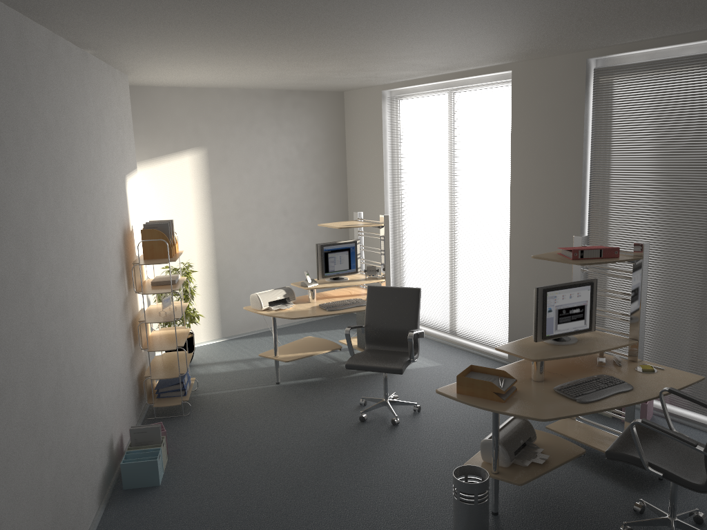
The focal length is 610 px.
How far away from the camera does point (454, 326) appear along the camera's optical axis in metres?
7.03

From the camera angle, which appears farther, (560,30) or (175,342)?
(175,342)

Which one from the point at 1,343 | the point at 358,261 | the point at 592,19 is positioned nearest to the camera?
the point at 1,343

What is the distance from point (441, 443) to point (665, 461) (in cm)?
175

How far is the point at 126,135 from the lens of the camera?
546cm

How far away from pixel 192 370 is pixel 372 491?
3.06 meters

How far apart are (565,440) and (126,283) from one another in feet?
11.9

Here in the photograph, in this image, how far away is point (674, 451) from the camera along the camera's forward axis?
3.42 m

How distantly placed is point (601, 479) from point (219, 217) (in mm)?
4954

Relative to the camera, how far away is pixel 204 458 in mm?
4604

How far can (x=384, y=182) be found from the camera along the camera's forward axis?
7628 mm

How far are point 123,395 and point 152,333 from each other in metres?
0.95

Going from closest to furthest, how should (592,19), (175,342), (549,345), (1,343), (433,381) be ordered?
(1,343) → (592,19) → (549,345) → (175,342) → (433,381)

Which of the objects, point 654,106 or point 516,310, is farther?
point 516,310

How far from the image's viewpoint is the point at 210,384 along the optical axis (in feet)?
19.9

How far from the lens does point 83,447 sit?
12.2ft

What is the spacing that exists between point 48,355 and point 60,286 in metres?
0.44

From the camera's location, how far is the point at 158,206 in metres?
6.84

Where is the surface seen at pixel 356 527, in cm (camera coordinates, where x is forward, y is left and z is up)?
(370, -2, -159)

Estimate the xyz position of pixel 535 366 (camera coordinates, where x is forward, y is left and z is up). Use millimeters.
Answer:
(3939, -1170, -651)

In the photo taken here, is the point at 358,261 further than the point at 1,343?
Yes

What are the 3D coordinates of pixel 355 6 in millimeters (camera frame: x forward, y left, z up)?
(3247, -9, 1371)

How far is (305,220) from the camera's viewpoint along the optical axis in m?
7.96
